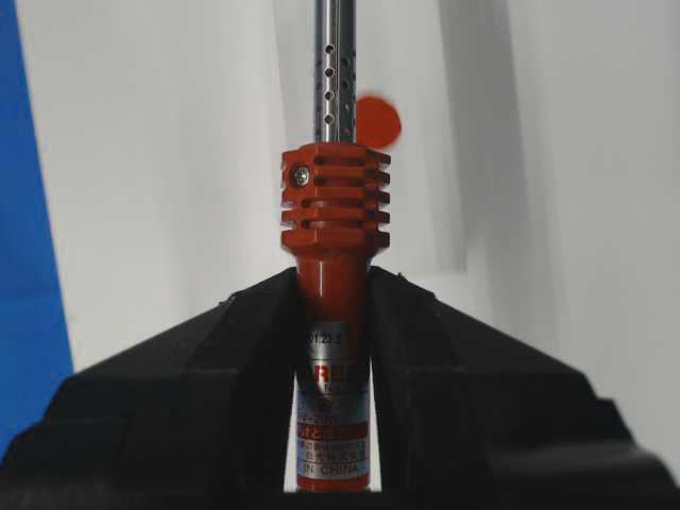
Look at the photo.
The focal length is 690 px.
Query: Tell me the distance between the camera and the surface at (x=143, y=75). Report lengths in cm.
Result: About 23.3 centimeters.
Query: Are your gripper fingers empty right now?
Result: No, they're holding something.
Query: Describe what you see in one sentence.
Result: A soldering iron with a red handle and a perforated metal barrel is held between my black gripper fingers, above a pale surface with a red dot and a blue area at the left edge.
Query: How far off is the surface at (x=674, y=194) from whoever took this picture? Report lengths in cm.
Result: About 23.7 centimeters.
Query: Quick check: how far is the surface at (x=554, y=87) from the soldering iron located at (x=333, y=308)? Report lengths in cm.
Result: About 13.4 centimeters.
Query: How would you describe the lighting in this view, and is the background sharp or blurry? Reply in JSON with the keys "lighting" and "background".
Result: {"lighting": "dim", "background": "blurry"}
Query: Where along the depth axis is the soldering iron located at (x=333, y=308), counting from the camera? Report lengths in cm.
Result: About 14.6 centimeters.
